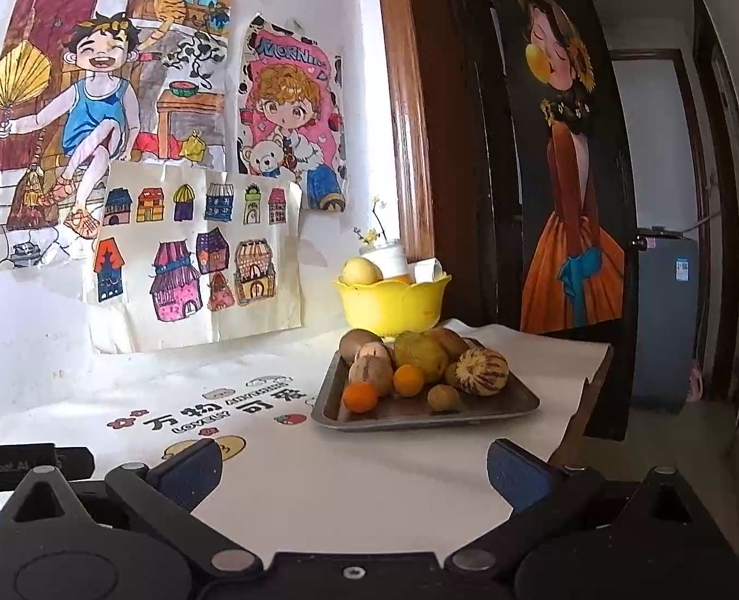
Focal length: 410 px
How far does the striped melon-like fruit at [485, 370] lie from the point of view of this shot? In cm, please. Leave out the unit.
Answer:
37.4
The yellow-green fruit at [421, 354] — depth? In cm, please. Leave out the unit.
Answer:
43.9
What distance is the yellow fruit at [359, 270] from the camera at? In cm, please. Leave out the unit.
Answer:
65.2
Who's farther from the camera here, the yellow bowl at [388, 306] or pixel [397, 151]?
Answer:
pixel [397, 151]
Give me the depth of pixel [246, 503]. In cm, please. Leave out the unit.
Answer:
22.7
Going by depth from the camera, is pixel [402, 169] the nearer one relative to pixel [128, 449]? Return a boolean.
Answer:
false
